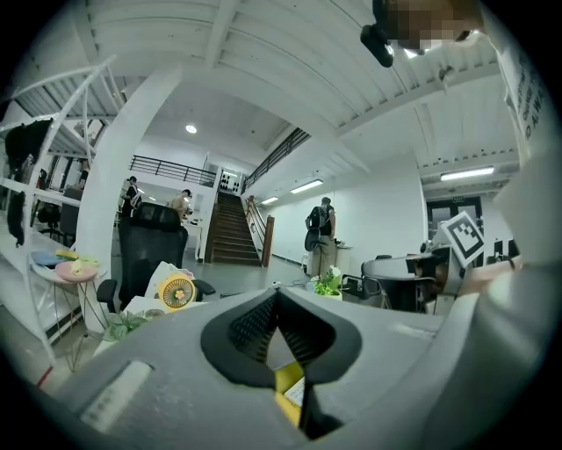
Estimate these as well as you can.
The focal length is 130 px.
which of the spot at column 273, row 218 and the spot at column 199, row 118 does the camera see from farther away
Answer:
Looking at the spot at column 273, row 218 and the spot at column 199, row 118, the one further back is the spot at column 199, row 118.
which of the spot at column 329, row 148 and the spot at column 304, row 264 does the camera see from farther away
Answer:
Looking at the spot at column 329, row 148 and the spot at column 304, row 264, the one further back is the spot at column 304, row 264.
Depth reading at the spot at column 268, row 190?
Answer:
From where the picture was taken, the spot at column 268, row 190 is about 4.71 metres away.
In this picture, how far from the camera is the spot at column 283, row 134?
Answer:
As far as I can tell, the spot at column 283, row 134 is 5.17 metres from the camera.
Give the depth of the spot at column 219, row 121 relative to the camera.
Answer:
The spot at column 219, row 121 appears at a camera distance of 4.62 metres.
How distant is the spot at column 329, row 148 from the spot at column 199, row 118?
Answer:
The segment joining the spot at column 199, row 118 and the spot at column 329, row 148 has a length of 5.66 metres.
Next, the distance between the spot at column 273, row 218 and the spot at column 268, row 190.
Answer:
The straight-line distance between the spot at column 273, row 218 and the spot at column 268, row 190 is 1.76 metres.
